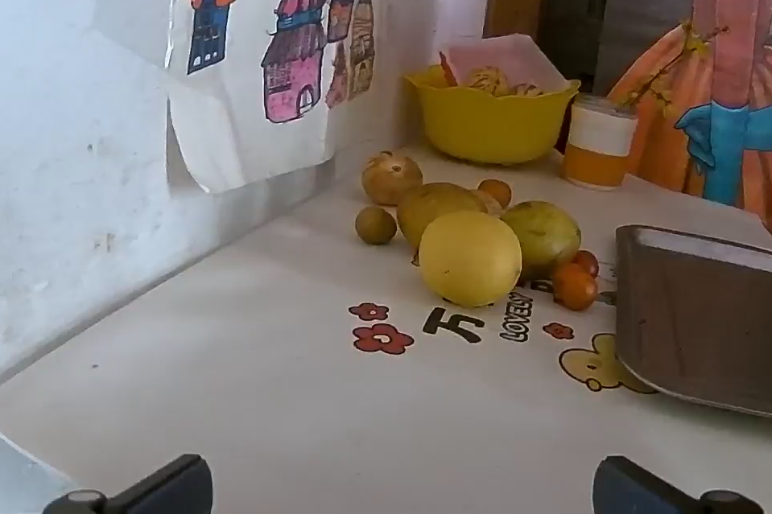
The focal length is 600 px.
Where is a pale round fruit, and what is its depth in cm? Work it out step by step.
Location: (439, 195)
Edges: (399, 228), (469, 190)
Size in the image = sqrt((469 - 399)**2 + (228 - 190)**2) = 80 px
Physical size ~ 5.4 cm
Distance from the camera = focal length * physical size / size in the image = 600 * 5.4 / 80 = 40.5 cm
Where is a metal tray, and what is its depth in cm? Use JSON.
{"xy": [717, 322], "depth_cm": 37.7}
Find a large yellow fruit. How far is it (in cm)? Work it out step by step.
Location: (471, 257)
Edges: (419, 259), (522, 259)
Size in the image = 522 - 419 = 103 px
Physical size ~ 5.8 cm
Distance from the camera = focal length * physical size / size in the image = 600 * 5.8 / 103 = 33.8 cm
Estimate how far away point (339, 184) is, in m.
0.556
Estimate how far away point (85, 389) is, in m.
0.227
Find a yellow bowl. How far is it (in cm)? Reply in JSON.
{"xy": [476, 126], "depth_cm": 64.9}
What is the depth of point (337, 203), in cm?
50.3
